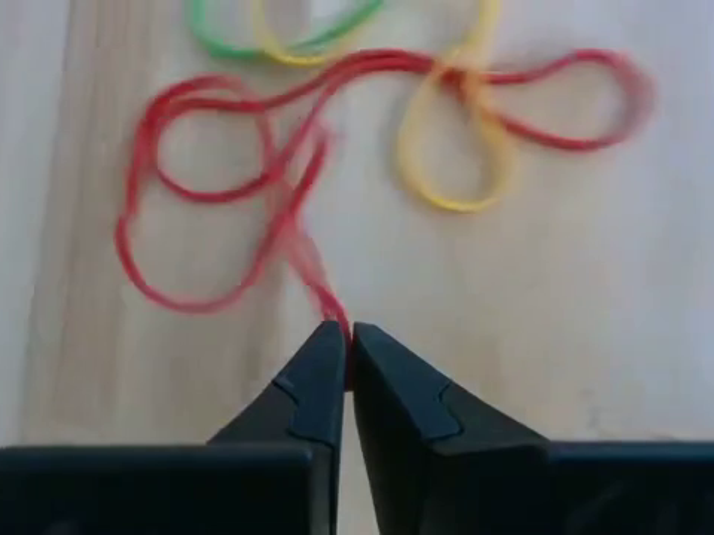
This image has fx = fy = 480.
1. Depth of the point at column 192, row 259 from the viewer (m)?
0.131 m
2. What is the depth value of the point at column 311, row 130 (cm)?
14.0 cm
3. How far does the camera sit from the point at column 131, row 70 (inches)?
5.4 in
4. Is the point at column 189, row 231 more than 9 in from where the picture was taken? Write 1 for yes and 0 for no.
0
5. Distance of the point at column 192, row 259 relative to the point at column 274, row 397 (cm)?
7.2 cm
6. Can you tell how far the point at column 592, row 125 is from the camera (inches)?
5.8 in
